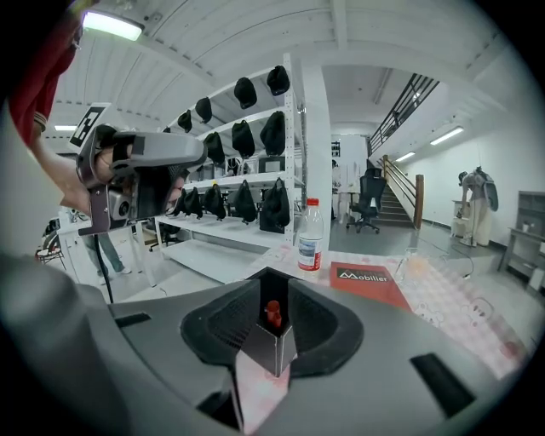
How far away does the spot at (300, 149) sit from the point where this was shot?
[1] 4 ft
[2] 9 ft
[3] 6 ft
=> 1
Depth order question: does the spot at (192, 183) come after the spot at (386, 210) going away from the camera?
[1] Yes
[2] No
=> 2
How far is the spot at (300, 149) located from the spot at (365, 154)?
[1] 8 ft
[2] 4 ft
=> 1
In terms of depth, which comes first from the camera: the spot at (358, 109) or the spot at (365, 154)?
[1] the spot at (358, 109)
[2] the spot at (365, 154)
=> 2
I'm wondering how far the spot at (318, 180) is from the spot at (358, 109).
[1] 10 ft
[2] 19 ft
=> 2
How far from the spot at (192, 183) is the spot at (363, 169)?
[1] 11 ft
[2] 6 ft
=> 1
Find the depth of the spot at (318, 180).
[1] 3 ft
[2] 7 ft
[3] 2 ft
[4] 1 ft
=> 1
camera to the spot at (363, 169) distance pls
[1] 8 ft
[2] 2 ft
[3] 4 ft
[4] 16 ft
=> 1
